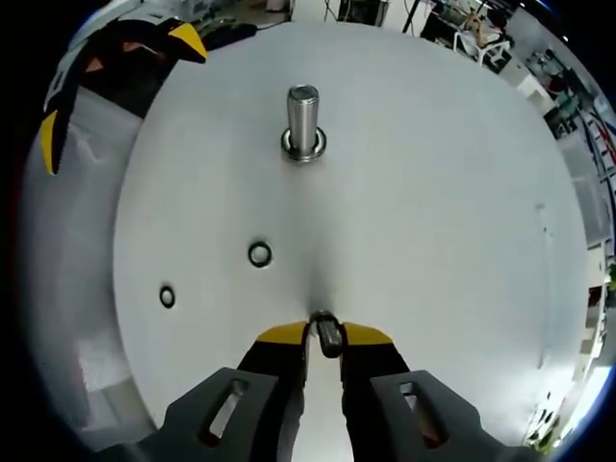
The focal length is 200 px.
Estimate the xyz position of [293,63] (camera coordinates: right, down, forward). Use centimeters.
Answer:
(-3.0, -22.4, 19.4)

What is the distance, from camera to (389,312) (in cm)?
13.8

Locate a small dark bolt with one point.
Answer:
(327,333)

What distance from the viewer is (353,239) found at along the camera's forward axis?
148mm

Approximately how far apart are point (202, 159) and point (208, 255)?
3.54 inches

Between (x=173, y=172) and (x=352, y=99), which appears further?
(x=352, y=99)

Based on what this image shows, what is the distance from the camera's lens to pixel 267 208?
0.150m

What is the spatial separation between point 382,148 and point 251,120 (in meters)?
0.127

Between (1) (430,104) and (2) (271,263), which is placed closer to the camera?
(2) (271,263)

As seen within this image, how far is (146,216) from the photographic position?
5.68 inches

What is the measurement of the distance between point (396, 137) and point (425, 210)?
7.7cm

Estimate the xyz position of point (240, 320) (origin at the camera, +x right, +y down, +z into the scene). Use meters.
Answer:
(-0.055, 0.061, 0.132)

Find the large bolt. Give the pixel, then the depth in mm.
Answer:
[303, 120], 113 mm

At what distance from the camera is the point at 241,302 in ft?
0.441

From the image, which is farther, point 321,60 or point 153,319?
point 321,60

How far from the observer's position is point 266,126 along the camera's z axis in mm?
167

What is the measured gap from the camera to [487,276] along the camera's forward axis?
5.80 inches

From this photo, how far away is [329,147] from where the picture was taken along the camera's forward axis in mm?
164

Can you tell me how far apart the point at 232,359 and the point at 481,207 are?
0.891ft
